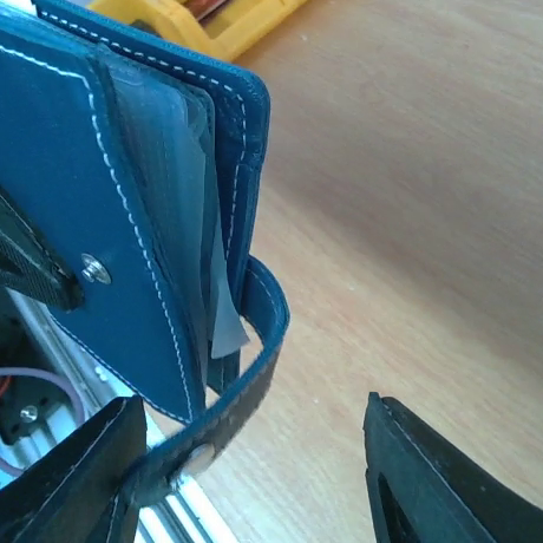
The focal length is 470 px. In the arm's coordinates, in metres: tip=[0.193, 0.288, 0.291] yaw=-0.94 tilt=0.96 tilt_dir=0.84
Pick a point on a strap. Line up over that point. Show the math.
Strap: at (154, 475)
Where the gripper would land: (254, 420)
Error right in the image ≈ -0.017 m
Error up in the image ≈ -0.011 m
Image right, in the arm's axes = (cos(yaw), sin(yaw)) = (cos(-0.94), sin(-0.94)) = (0.590, -0.808)
Image up, in the arm's axes = (-sin(yaw), cos(yaw)) = (0.808, 0.590)
Move = error right × image right + error up × image up = -0.017 × (0.590, -0.808) + (-0.011) × (0.808, 0.590) = (-0.019, 0.007) m
New position = tip + move = (0.193, 0.288) + (-0.019, 0.007) = (0.174, 0.295) m
Length of the move = √((-0.019)² + 0.007²) = 0.02025 m
Lined up already (within 0.02 m)? 0.02025 ≥ 0.02, so no
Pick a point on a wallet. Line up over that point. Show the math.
Wallet: at (122, 138)
Where the gripper would land: (254, 420)
Error right in the image ≈ -0.007 m
Error up in the image ≈ 0.035 m
Image right, in the arm's axes = (cos(yaw), sin(yaw)) = (cos(-0.94), sin(-0.94)) = (0.590, -0.808)
Image up, in the arm's axes = (-sin(yaw), cos(yaw)) = (0.808, 0.590)
Move = error right × image right + error up × image up = -0.007 × (0.590, -0.808) + 0.035 × (0.808, 0.590) = (0.024, 0.026) m
New position = tip + move = (0.193, 0.288) + (0.024, 0.026) = (0.217, 0.314) m
Length of the move = √(0.024² + 0.026²) = 0.035 m
Lined up already (within 0.02 m)? 0.035 ≥ 0.02, so no
